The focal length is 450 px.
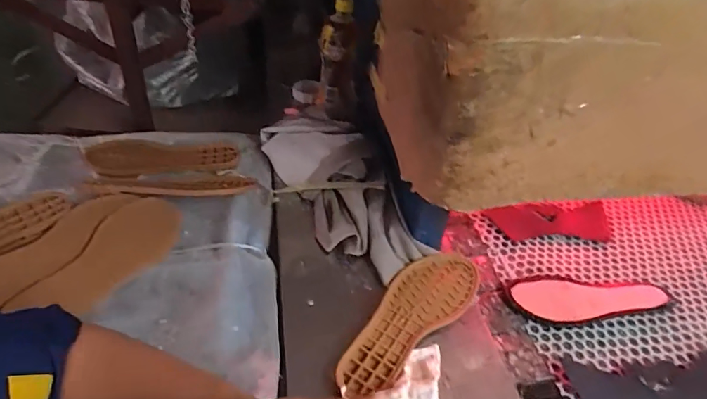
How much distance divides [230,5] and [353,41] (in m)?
0.255

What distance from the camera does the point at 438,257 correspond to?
587mm

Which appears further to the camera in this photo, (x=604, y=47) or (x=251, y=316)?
(x=251, y=316)

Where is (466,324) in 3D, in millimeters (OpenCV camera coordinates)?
(133, 147, 529)

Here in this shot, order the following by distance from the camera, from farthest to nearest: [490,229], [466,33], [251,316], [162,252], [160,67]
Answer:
1. [160,67]
2. [490,229]
3. [162,252]
4. [251,316]
5. [466,33]

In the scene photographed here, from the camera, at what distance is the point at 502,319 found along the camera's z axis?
0.574m

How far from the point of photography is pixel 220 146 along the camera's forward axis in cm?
75.5

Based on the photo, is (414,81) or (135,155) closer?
(414,81)

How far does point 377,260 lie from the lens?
0.578 m

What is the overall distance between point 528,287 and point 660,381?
0.174 metres

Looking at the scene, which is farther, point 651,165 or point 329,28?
point 329,28

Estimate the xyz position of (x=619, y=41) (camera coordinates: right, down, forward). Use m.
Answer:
(0.260, -0.154, 0.441)

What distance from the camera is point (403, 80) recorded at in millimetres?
639

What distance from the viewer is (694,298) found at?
0.621 meters

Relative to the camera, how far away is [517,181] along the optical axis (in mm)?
518

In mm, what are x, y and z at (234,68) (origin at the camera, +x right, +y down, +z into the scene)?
(-278, -305, 1051)

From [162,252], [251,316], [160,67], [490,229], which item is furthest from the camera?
[160,67]

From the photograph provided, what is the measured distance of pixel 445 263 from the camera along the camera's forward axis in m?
0.580

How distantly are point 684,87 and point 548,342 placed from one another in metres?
0.326

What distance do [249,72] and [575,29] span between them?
0.811 metres

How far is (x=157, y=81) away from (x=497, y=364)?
3.005ft

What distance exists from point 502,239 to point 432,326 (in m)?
0.233

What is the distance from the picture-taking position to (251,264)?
0.563 metres
